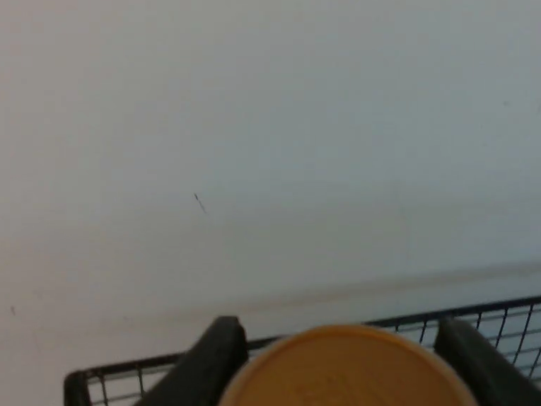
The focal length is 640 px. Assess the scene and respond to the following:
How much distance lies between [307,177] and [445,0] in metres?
0.113

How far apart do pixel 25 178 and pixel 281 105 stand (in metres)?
0.125

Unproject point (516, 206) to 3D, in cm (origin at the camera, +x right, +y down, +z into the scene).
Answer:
(15.3, 0.2, 38.6)

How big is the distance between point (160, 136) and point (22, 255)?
0.097 meters

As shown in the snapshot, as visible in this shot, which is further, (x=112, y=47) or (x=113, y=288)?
(x=113, y=288)

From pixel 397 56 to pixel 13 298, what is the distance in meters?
0.238

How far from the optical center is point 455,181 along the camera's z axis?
0.364m

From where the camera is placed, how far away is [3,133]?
29.8 centimetres

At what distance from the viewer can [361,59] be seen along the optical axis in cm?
30.7

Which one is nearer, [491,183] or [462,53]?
[462,53]

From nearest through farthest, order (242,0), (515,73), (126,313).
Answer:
1. (242,0)
2. (515,73)
3. (126,313)

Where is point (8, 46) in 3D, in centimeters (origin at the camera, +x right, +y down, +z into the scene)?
(-10.8, -6.5, 27.6)

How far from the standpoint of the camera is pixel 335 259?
38.5cm

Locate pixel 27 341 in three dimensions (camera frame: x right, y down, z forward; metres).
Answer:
(-0.137, 0.079, 0.379)

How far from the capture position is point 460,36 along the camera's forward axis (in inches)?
12.20

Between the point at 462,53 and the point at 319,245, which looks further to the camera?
the point at 319,245

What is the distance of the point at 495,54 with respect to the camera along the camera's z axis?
0.319 m

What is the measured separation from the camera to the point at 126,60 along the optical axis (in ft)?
0.944

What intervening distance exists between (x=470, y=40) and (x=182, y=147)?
153mm

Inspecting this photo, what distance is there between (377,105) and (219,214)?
10.2cm

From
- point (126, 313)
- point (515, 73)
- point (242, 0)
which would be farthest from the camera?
point (126, 313)

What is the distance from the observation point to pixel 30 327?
37.3 centimetres

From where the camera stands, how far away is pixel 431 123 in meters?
0.337
